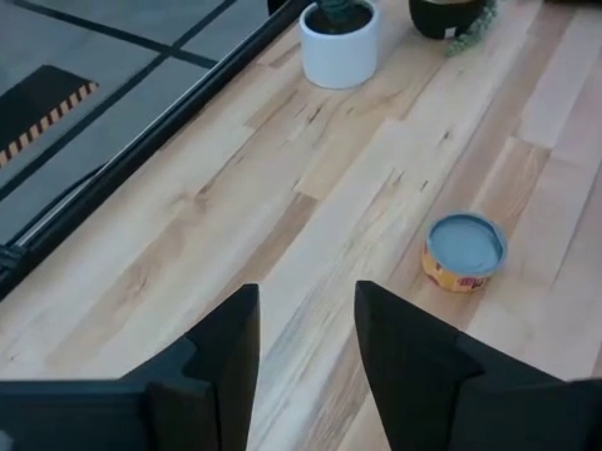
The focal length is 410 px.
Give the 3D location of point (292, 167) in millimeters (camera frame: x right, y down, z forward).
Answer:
(-10, -67, 471)

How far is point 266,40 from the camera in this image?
0.62m

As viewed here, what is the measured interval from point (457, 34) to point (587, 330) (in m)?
0.41

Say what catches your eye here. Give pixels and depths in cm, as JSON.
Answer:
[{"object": "blue-topped can", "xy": [465, 248], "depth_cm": 36.2}]

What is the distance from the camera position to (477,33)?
0.56 meters

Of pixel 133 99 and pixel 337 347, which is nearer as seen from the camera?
pixel 337 347

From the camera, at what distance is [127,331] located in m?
0.37

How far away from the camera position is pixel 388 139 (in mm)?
481

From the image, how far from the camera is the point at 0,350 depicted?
370 mm

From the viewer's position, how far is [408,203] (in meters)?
0.43

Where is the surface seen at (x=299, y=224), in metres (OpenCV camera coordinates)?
(-0.003, -0.001, 0.425)

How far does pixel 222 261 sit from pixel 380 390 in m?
0.33

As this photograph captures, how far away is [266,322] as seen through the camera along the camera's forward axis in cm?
36.7

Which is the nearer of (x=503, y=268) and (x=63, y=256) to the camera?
(x=503, y=268)

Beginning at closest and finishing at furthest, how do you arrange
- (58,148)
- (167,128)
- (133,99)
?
(167,128) < (58,148) < (133,99)

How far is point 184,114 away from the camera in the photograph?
53.1cm

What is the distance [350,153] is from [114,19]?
8.850 ft

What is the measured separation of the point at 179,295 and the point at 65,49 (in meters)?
2.63
